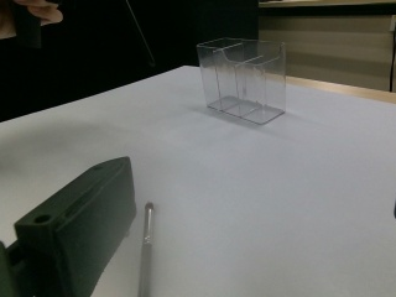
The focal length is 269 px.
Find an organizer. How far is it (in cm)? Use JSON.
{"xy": [244, 81], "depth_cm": 36.0}
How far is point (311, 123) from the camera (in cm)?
36.9
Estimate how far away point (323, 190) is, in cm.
25.1
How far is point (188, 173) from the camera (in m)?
0.294
